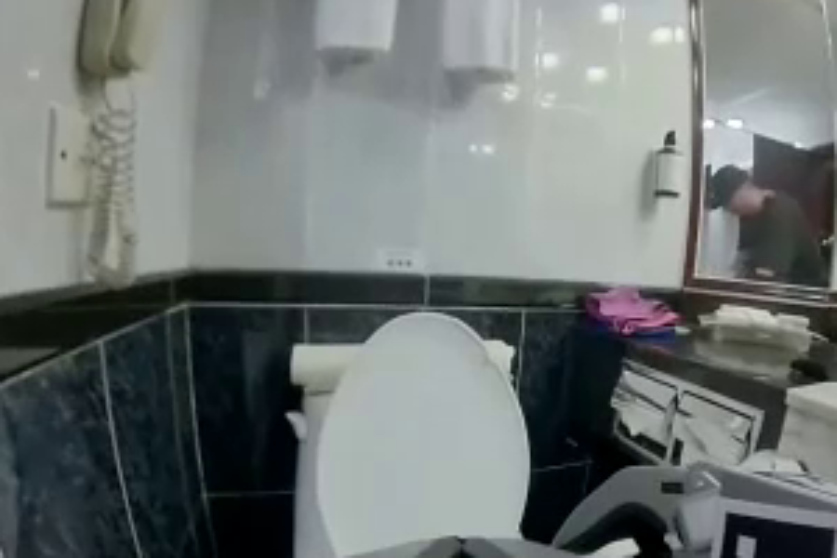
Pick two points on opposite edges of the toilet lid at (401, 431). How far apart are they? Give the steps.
Actual size ≈ 33.2 cm
Endpoints: (318, 441), (521, 417)
Size in pixels = sqrt((521 - 318)^2 + (441 - 417)^2) = 204 px
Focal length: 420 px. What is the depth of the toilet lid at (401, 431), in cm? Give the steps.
Depth = focal length * actual size / size in pixels = 420 * 33.2 / 204 = 68.4 cm
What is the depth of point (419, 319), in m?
0.666
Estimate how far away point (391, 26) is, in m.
0.649
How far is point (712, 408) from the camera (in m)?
0.597
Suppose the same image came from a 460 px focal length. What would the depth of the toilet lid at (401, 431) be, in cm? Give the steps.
Depth = focal length * actual size / size in pixels = 460 * 33.2 / 204 = 74.9 cm
